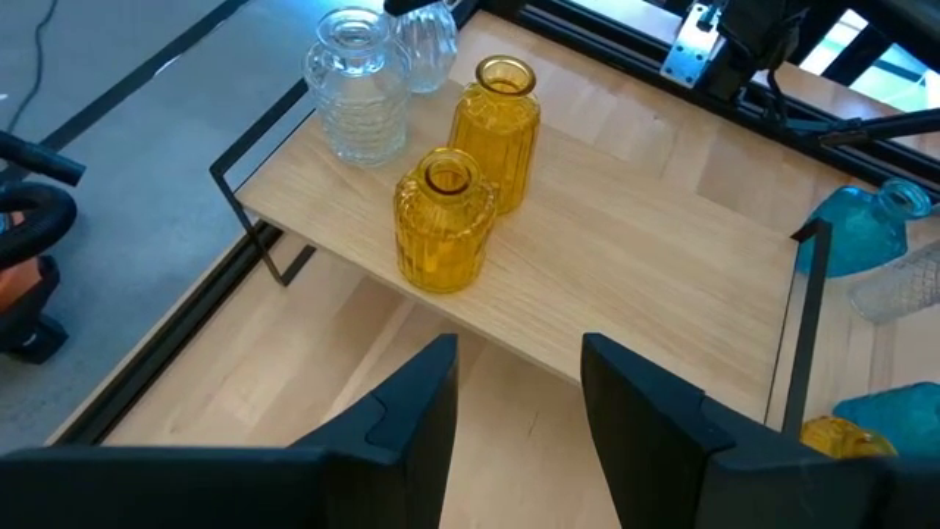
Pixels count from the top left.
Still short of the amber vase near <494, 131> after the jaws advance 40 cm straight ahead? Answer: no
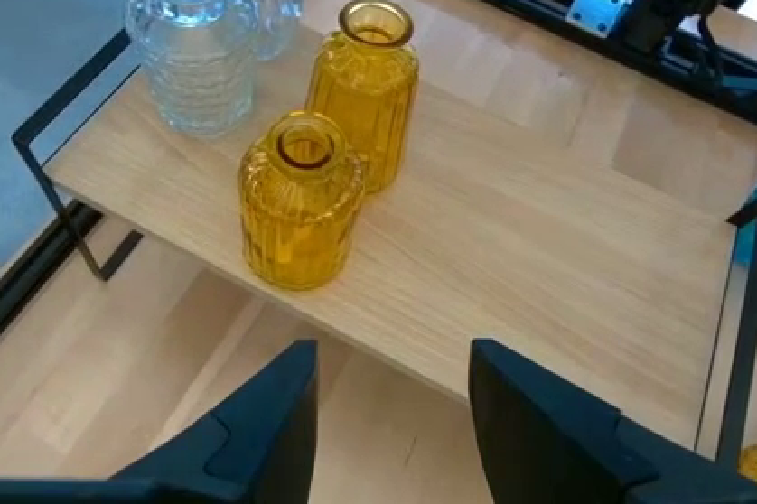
Still short of the amber vase near <362, 89> after the jaws advance 30 cm straight ahead? Answer: no
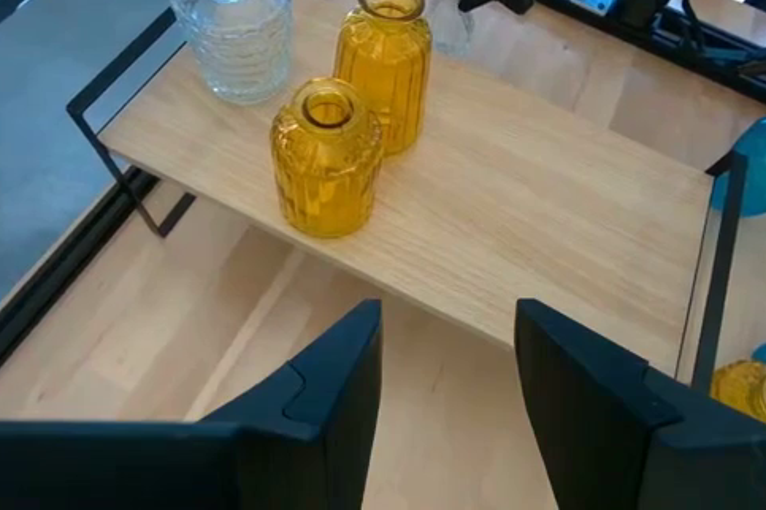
Still short of the amber vase near <383, 56> after the jaws advance 9 cm straight ahead? Answer: yes
